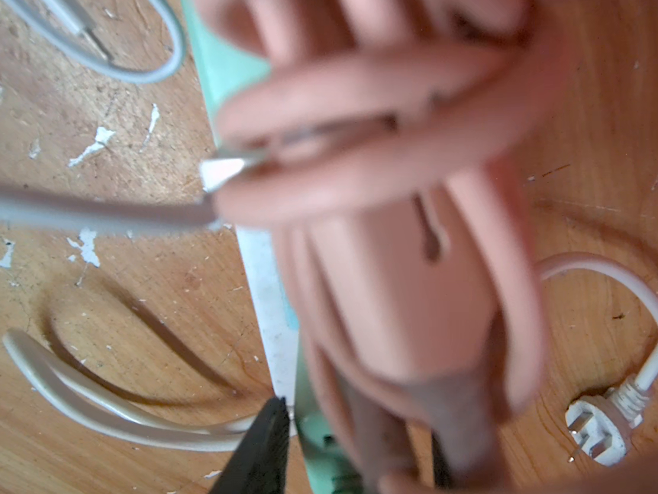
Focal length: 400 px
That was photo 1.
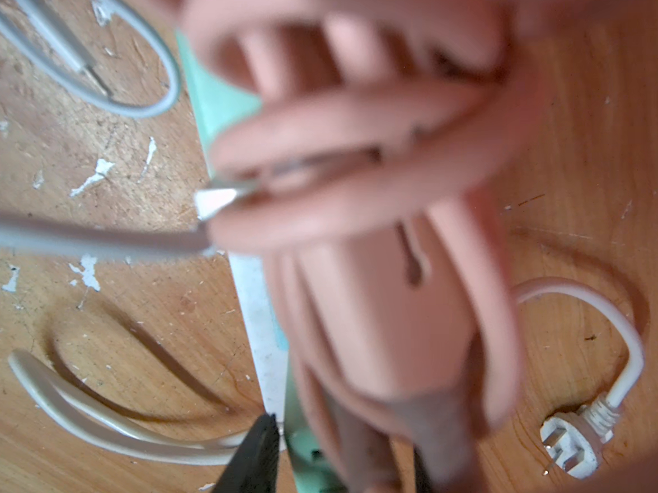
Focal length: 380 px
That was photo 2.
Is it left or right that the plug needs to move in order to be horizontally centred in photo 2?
left
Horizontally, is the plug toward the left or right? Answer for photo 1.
right
